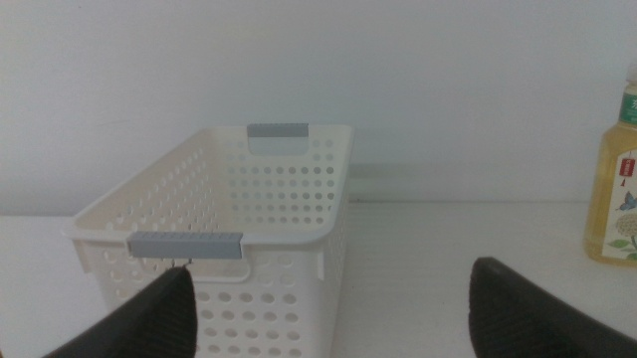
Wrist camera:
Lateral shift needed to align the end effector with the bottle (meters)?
right: 0.291 meters
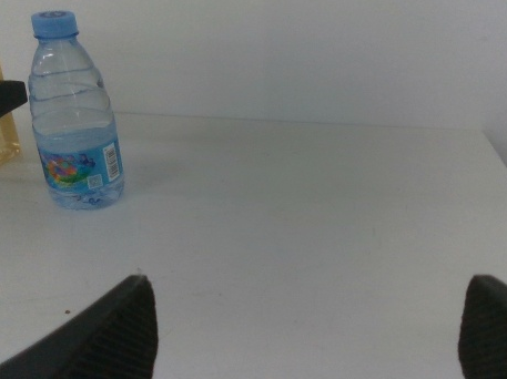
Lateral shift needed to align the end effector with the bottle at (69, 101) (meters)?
left: 0.176 meters
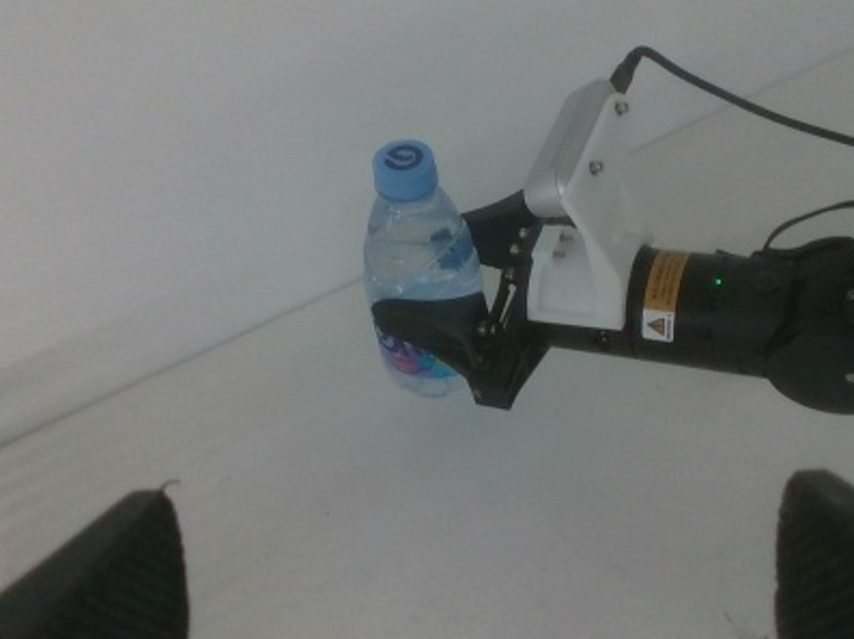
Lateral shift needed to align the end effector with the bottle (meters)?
left: 0.019 meters
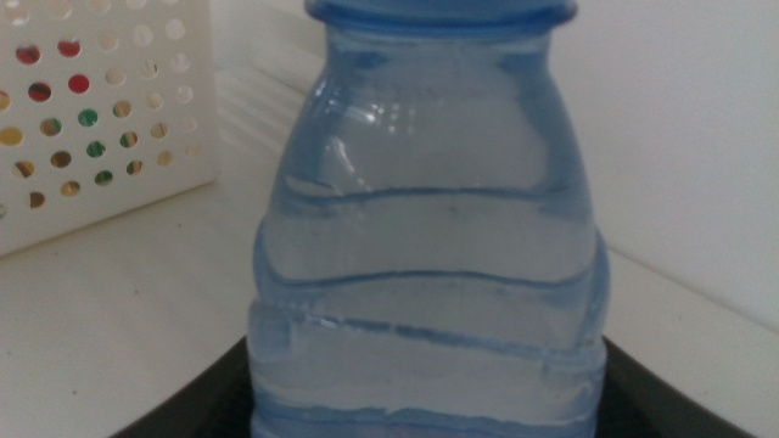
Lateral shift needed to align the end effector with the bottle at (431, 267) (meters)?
right: 0.014 meters
